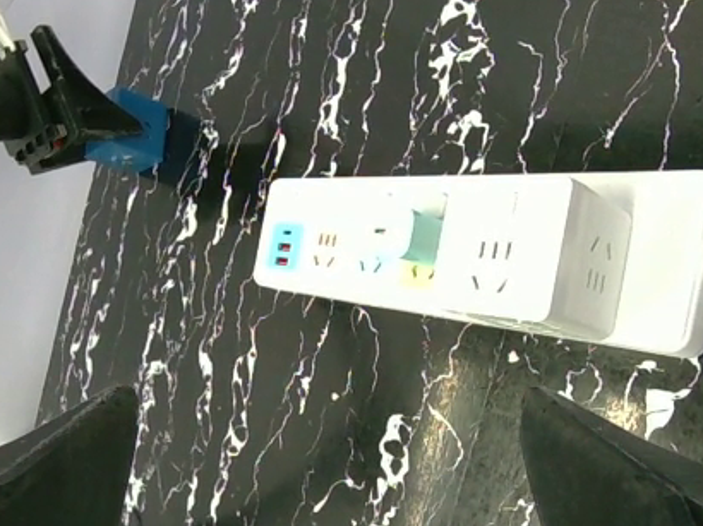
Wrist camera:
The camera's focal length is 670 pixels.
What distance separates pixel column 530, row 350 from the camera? approximately 0.358 metres
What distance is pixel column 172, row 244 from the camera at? approximately 0.635 metres
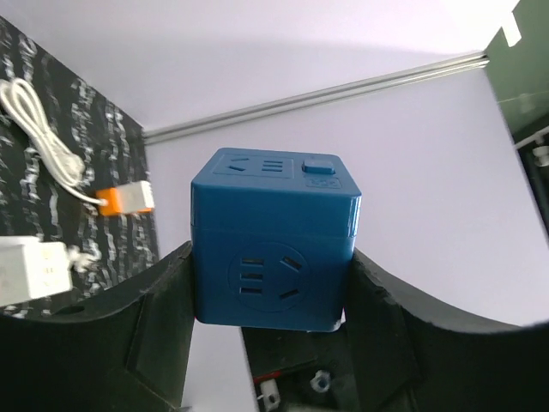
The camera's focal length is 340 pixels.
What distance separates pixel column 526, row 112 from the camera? approximately 2.126 metres
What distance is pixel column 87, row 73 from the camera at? approximately 0.664 metres
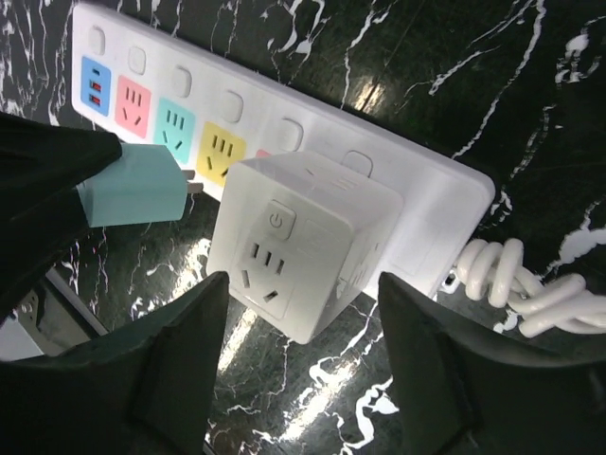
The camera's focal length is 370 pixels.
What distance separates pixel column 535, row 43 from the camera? approximately 0.158 metres
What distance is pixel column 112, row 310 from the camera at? approximately 0.400 metres
